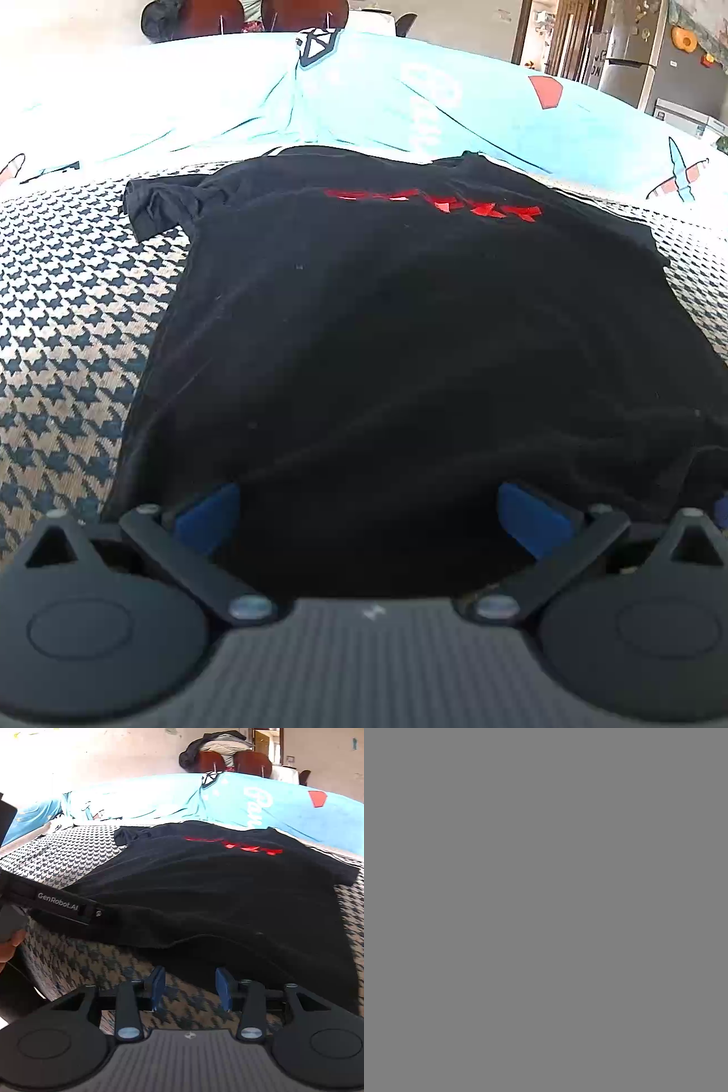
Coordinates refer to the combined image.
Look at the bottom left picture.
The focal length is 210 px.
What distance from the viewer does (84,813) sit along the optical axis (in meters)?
0.80

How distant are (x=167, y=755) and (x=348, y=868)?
1.87 m

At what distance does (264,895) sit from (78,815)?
3.001 ft

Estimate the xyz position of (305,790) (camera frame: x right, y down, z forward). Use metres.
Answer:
(0.348, -0.353, 0.449)

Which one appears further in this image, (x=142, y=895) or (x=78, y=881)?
(x=78, y=881)

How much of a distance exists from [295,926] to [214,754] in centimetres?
192.3

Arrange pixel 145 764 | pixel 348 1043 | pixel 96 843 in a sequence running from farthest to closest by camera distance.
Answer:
pixel 145 764
pixel 96 843
pixel 348 1043

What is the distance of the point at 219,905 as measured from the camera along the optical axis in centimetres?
25.5

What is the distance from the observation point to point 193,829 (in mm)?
496

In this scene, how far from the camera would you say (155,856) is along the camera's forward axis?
15.42 inches

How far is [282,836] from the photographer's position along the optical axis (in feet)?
1.49

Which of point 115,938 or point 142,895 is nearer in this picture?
point 115,938

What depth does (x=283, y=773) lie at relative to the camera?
5.041ft

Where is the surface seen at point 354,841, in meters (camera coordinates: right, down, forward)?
(0.486, -0.206, 0.416)

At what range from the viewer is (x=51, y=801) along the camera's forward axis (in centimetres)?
75.0

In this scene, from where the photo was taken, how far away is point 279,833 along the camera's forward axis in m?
0.47

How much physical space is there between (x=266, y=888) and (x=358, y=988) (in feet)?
0.62
